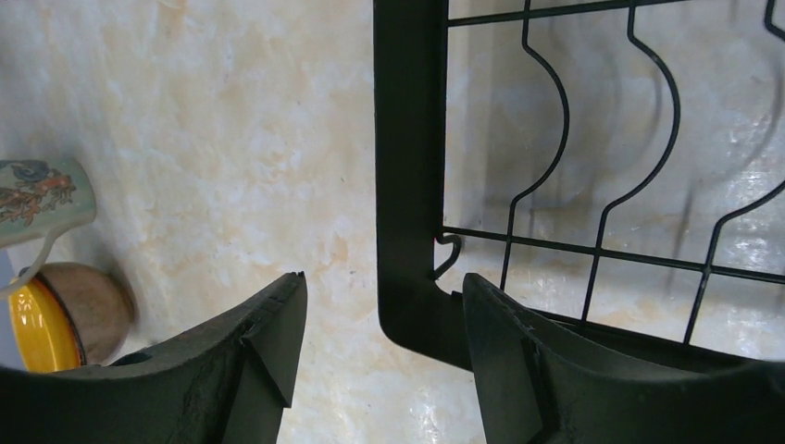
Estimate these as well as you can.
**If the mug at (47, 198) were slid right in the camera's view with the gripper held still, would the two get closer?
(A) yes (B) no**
A

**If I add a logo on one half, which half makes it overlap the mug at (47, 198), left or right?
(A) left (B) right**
A

